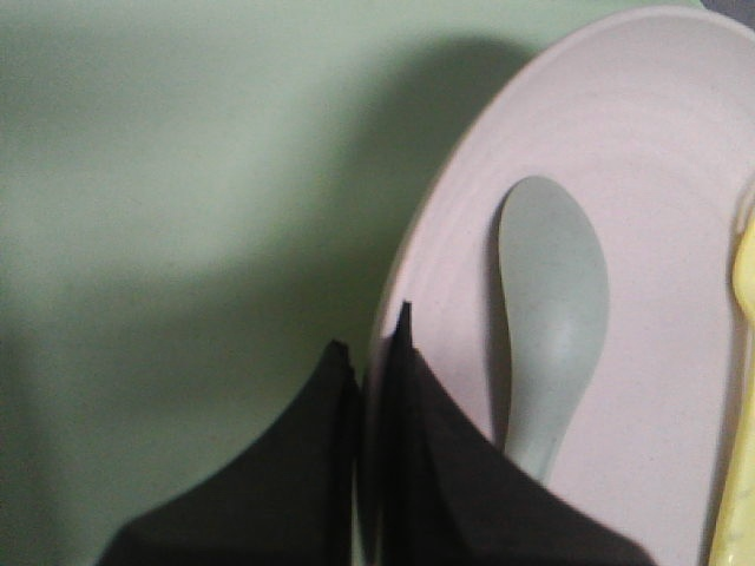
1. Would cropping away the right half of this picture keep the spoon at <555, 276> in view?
No.
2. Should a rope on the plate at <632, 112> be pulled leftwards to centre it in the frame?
Yes.
